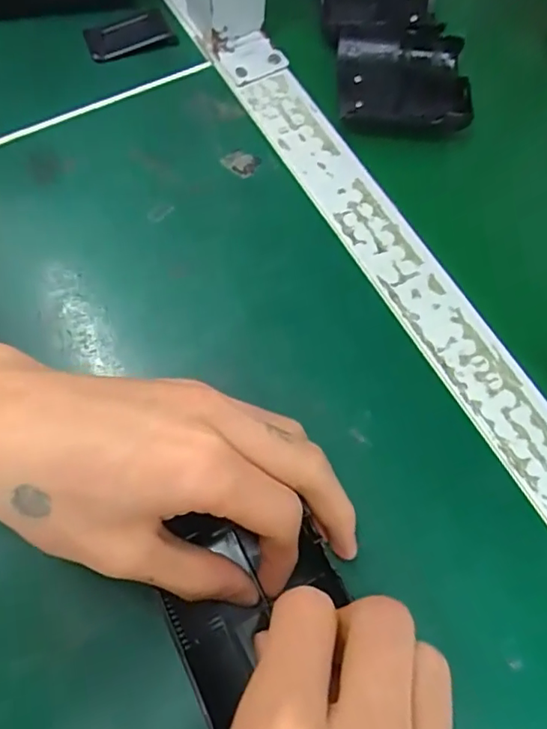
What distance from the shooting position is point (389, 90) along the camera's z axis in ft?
1.107

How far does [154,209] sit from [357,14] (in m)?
0.199

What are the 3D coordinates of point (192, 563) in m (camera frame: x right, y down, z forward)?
(-0.030, 0.074, 0.200)

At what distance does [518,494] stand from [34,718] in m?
0.248

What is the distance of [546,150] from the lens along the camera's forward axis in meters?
0.686

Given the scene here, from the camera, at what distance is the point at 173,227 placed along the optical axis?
0.983 ft

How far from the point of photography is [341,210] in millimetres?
311

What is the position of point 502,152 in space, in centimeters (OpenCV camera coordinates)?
(29.4, -27.3, 68.8)

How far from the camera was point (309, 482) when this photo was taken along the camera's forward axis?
0.209 m

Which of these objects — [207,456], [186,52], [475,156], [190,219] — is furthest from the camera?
[475,156]

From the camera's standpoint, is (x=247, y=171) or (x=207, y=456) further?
(x=247, y=171)

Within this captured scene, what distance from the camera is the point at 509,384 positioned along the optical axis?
278mm

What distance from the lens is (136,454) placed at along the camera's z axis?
6.83 inches

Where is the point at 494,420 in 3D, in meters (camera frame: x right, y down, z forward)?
(0.112, 0.028, 0.270)

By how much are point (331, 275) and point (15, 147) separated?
200mm

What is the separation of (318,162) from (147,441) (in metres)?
0.219

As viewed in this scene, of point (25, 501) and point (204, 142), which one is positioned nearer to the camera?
point (25, 501)

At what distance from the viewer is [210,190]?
0.310 meters

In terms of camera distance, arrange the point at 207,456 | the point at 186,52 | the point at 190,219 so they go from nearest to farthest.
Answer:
the point at 207,456 → the point at 190,219 → the point at 186,52

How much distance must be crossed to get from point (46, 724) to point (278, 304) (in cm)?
23.0

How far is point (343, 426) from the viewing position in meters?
0.264

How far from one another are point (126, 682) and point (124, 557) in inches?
4.55

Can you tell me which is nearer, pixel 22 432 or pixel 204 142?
pixel 22 432
